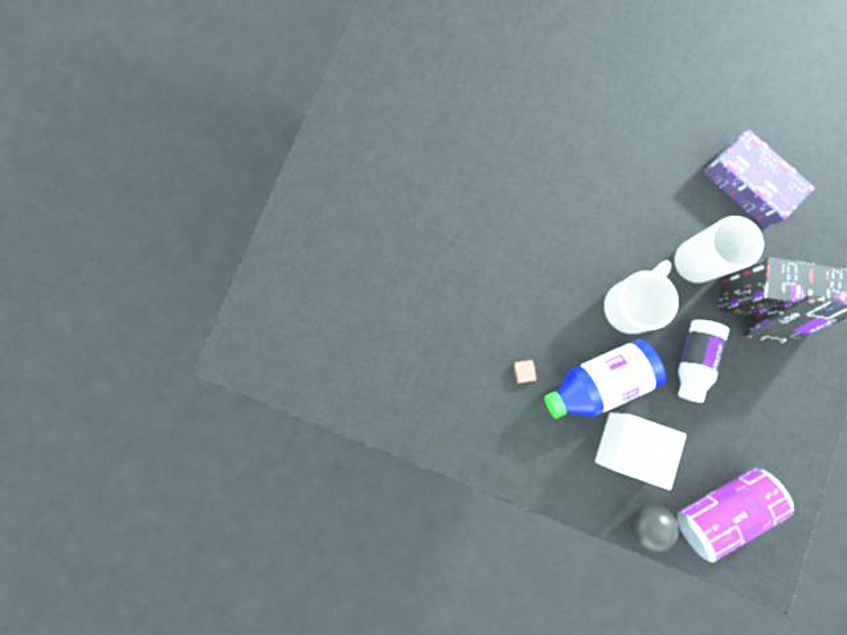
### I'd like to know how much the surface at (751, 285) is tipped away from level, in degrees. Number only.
90

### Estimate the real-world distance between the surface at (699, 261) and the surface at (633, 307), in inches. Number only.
4.0

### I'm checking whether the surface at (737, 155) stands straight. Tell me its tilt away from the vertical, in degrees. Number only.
89

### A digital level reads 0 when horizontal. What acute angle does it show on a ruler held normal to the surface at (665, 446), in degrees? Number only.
90

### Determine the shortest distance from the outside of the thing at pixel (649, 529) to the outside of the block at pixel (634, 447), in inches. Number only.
1.0

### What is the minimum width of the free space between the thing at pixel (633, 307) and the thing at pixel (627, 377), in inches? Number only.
0.4

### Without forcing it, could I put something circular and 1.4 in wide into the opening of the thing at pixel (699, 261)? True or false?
True

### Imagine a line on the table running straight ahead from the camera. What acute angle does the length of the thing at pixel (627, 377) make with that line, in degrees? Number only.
64

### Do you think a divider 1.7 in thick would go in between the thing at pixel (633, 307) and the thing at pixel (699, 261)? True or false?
False

